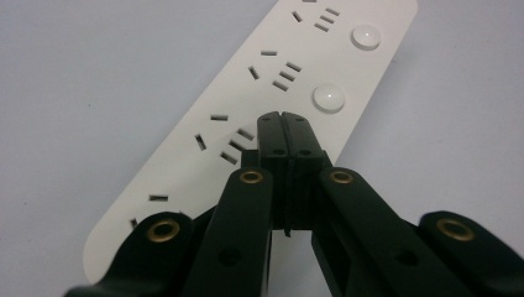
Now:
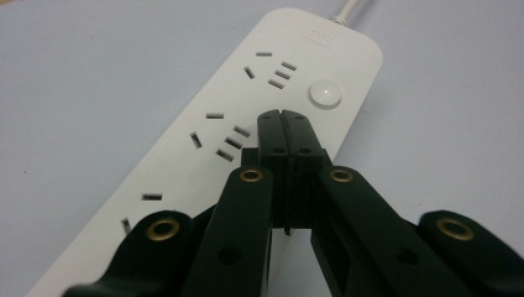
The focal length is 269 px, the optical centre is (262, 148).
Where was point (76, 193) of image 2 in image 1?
[135, 124]
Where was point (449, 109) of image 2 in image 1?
[469, 62]
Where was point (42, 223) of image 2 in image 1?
[108, 148]
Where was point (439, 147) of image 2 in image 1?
[458, 96]
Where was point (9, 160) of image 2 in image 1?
[71, 95]
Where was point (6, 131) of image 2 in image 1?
[64, 70]
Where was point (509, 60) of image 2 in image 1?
out of view
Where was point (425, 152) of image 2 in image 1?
[446, 99]
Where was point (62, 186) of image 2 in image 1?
[122, 118]
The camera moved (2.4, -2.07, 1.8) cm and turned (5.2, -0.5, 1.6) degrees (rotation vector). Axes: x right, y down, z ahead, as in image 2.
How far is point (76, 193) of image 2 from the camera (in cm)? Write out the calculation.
Match in image 1: (135, 124)
Lens distortion: small
Without the rotation = (135, 124) rotated by (-5.2, 0.5, -1.6) degrees = (138, 152)
Parallax in x = 138 - 76 = 62 px
Pixels from centre = 138 - 262 = -124 px
Depth = (focal length * move right - pixels from centre * move ahead) / parallax = (269 * 2.4 - (-124) * 1.8) / 62 = (645.6 - (-223.2)) / 62 = 868.8 / 62 = 14.0 cm
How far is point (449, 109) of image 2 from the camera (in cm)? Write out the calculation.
Match in image 1: (469, 62)
Lens distortion: small
Without the rotation = (469, 62) rotated by (-5.2, 0.5, -1.6) degrees = (465, 82)
Parallax in y = 82 - 109 = -27 px
Pixels from centre = 82 - 148 = -66 px
Depth = (focal length * move down - pixels from centre * move ahead) / parallax = (269 * (-2.07) - (-66) * 1.8) / (-27) = (-556.83 - (-118.8)) / (-27) = -438.03 / (-27) = 16.2 cm
